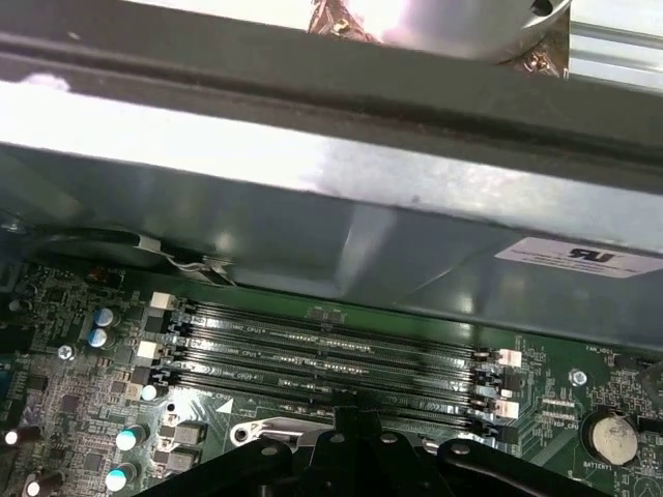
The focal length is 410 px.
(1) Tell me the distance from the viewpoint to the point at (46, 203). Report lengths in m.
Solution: roughly 0.120 m
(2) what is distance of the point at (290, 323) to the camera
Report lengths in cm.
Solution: roughly 18.8 cm
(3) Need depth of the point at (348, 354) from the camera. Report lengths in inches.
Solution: roughly 7.3 in
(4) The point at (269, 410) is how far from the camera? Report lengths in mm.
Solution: roughly 180 mm
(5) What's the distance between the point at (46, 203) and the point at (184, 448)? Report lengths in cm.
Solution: roughly 11.3 cm
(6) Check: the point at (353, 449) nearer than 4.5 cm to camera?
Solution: no
